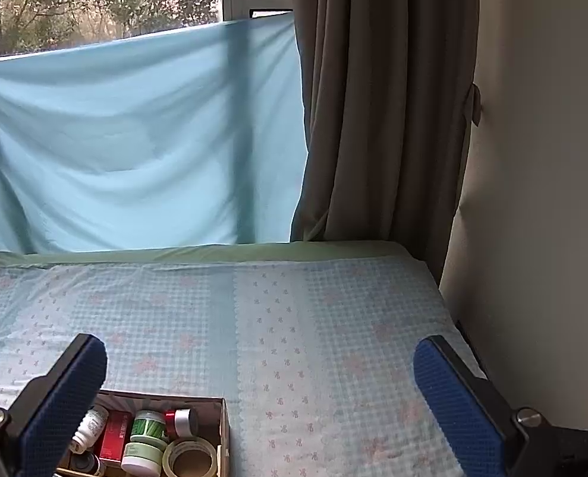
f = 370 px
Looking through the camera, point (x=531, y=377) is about 68.1 cm away.
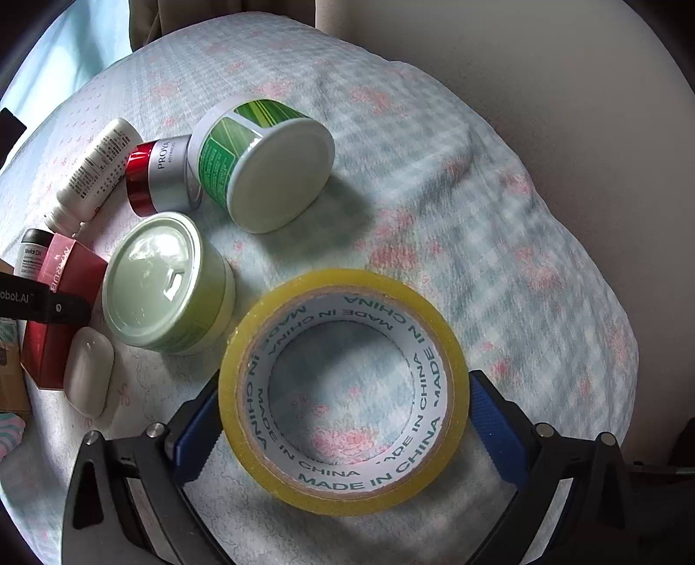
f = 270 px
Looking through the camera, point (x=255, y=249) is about 14.1 cm away.
